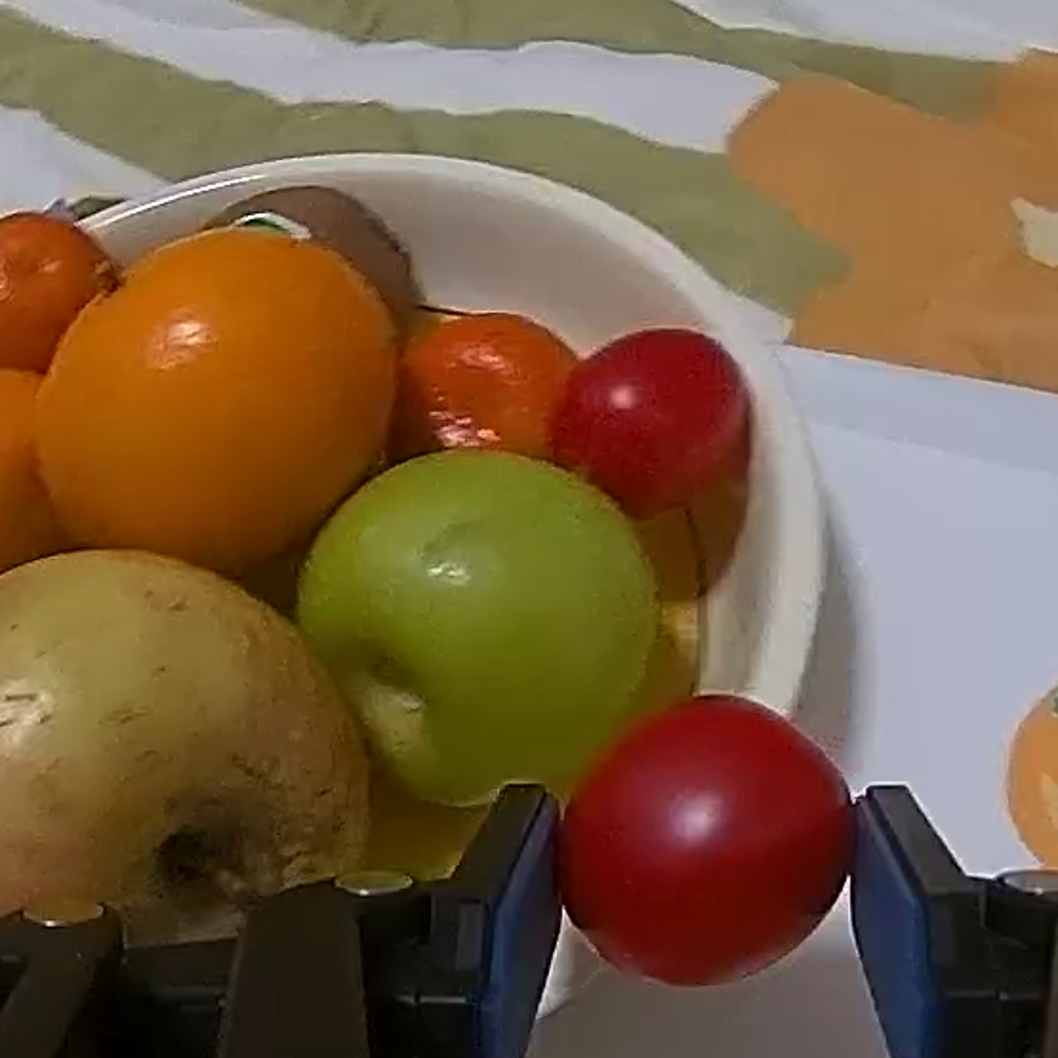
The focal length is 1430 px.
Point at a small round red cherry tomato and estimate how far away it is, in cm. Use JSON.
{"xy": [710, 837], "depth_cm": 12.9}
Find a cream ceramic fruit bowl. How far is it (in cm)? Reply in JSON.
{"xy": [487, 235], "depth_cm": 27.6}
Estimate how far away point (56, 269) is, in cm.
24.7
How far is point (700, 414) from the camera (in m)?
0.220
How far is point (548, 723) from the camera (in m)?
0.198
